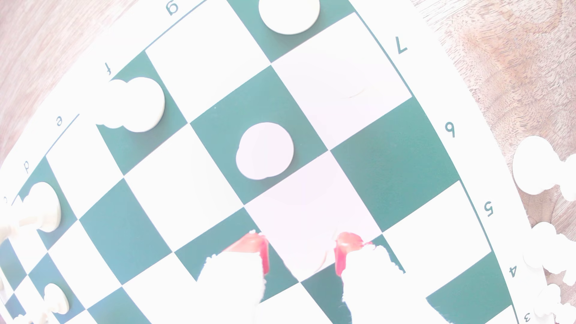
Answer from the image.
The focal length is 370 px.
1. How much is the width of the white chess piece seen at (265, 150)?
around 0.020 metres
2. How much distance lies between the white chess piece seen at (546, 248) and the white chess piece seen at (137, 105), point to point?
around 0.176 metres
